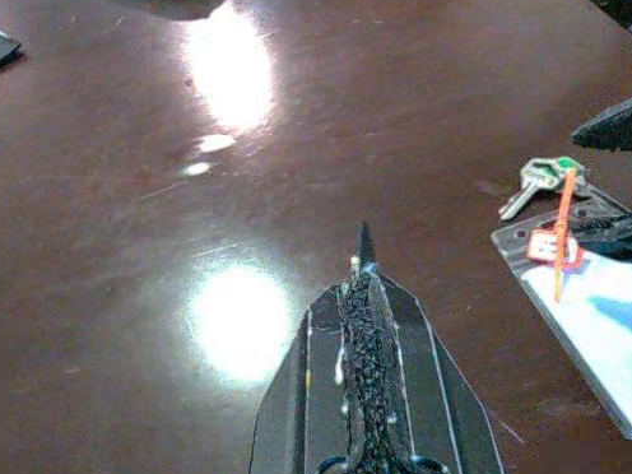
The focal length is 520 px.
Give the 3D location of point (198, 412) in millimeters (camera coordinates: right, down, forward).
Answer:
(-55, 81, 240)

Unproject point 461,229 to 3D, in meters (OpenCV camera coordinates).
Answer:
(0.082, -0.004, 0.296)

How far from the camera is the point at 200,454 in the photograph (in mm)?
229

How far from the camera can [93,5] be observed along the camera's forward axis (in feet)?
1.644

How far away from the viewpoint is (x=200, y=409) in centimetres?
24.1

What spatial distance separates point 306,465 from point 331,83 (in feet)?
1.149

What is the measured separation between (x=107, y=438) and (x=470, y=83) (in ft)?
1.055

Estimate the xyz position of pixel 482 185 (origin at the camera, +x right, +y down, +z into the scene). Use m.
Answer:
(0.099, -0.031, 0.315)

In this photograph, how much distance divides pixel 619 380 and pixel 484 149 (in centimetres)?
15.5

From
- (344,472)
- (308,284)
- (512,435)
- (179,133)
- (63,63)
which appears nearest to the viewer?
(344,472)

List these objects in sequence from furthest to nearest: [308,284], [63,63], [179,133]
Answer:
[63,63] > [179,133] > [308,284]

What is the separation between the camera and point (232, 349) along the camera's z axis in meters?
0.258

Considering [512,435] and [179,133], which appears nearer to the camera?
[512,435]

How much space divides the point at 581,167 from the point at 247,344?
221mm

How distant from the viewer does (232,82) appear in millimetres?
400

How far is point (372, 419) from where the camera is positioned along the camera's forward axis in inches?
2.83

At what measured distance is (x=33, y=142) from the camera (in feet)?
1.238

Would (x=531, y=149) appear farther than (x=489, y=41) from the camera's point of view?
No

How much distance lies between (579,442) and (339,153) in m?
0.208

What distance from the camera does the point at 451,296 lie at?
0.890 ft

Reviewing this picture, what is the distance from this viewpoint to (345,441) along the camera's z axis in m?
0.069

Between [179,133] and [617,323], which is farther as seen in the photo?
[179,133]

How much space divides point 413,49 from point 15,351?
0.341 m
